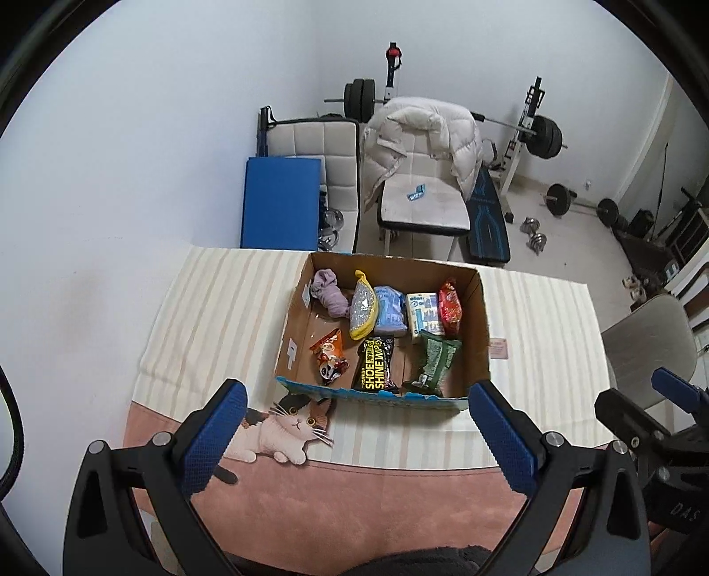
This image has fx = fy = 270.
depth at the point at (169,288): 59.1 centimetres
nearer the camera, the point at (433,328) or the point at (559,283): the point at (433,328)
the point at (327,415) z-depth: 45.4 centimetres
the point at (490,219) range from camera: 151.9 centimetres
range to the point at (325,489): 38.3 centimetres
